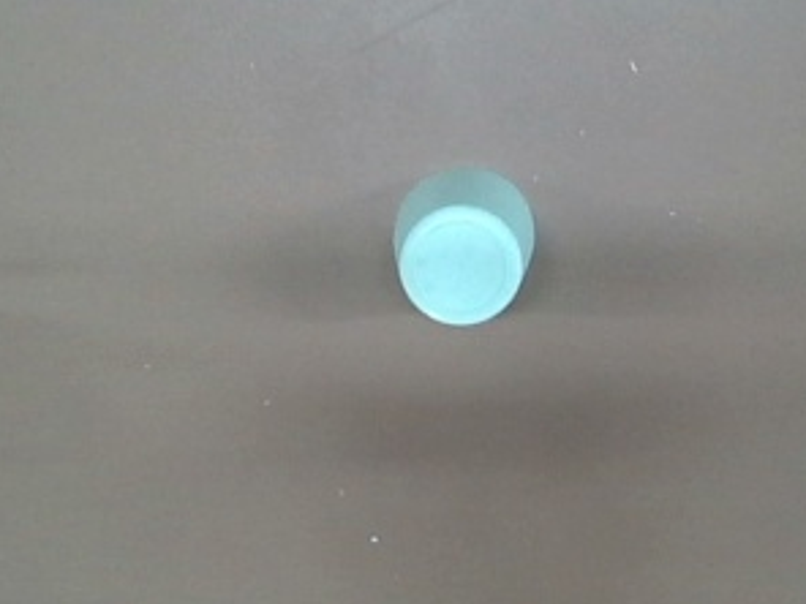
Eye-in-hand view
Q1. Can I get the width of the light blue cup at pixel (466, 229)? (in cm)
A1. Around 6 centimetres, I'd say.

